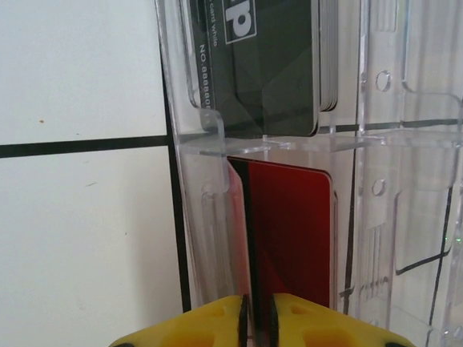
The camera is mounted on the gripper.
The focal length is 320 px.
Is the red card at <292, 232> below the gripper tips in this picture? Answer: No.
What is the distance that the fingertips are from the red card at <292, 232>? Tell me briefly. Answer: Measured from the fingertips, the red card at <292, 232> is 26 millimetres away.
